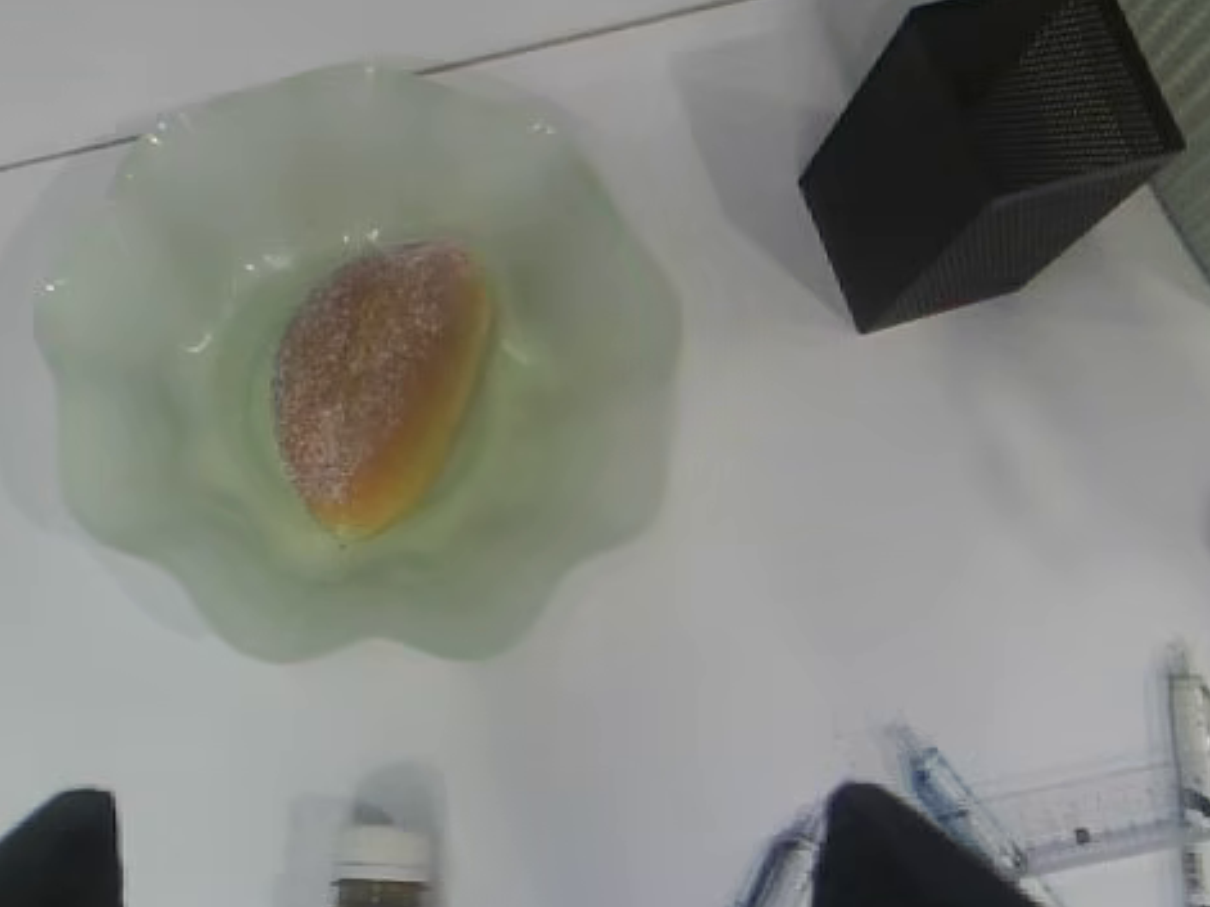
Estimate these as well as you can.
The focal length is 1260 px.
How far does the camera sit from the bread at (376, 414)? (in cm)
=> about 41.5 cm
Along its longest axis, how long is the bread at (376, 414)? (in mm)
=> about 105 mm
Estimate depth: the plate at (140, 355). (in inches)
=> about 17.9 in
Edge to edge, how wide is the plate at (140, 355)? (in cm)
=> about 21.4 cm
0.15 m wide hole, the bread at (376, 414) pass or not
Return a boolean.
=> true
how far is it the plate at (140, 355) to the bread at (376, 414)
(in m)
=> about 0.098 m
